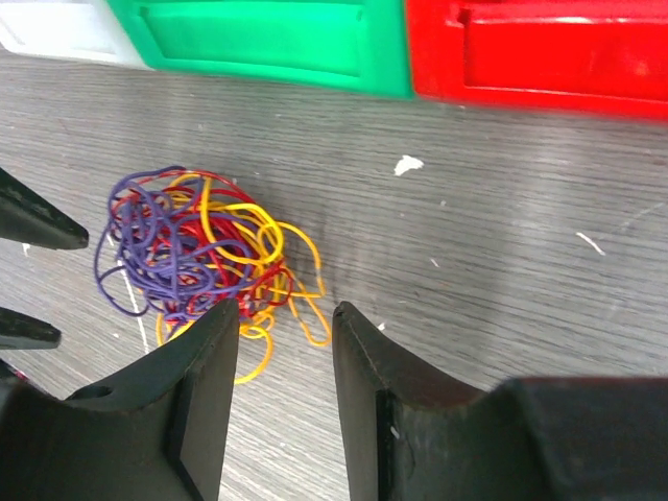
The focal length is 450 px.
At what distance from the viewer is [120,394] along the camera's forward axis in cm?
6.9

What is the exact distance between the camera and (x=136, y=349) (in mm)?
252

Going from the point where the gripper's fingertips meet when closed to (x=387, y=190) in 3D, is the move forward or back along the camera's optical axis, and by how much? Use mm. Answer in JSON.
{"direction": "forward", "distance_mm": 28}

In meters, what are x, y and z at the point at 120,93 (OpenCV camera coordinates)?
(-0.120, -0.089, 0.244)

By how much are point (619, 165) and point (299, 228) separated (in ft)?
0.376

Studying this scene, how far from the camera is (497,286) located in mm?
161

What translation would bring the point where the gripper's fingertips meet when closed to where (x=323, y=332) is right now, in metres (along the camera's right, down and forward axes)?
(0.012, 0.015, 0.046)

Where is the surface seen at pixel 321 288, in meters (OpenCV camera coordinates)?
(-0.005, 0.016, 0.192)

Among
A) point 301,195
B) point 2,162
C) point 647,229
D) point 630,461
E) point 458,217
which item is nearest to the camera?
point 630,461

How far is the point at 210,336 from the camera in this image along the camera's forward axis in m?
0.106

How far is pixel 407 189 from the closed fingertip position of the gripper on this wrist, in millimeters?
66

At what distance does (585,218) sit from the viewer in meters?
0.148

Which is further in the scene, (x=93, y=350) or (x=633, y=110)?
(x=93, y=350)

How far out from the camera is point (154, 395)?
0.224 ft

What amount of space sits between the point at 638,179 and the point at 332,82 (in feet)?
0.317

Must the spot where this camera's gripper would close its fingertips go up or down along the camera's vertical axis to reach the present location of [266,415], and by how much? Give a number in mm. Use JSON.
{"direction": "down", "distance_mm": 59}

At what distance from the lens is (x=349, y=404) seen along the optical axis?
106mm

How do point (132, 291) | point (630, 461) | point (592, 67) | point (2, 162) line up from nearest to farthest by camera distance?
point (630, 461) → point (592, 67) → point (132, 291) → point (2, 162)

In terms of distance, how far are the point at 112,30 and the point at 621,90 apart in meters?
0.182

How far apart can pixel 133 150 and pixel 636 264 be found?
0.233 metres

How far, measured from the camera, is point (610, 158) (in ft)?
0.472

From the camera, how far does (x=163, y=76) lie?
229 mm

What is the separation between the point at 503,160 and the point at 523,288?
4.4 cm

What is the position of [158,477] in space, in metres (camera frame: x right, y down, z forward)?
(-0.024, 0.032, 0.060)

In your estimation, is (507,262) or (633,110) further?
(507,262)

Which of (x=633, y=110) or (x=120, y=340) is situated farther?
(x=120, y=340)
